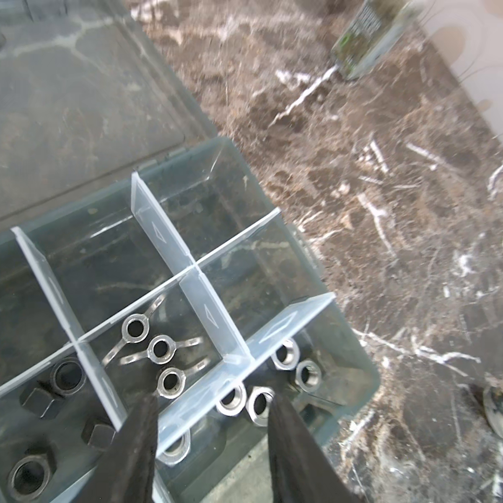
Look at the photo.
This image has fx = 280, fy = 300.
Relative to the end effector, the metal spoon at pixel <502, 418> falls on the right.
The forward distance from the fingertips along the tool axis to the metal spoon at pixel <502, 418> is 0.100 meters.
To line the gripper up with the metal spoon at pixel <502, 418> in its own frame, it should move 0.264 meters right and 0.153 meters down.
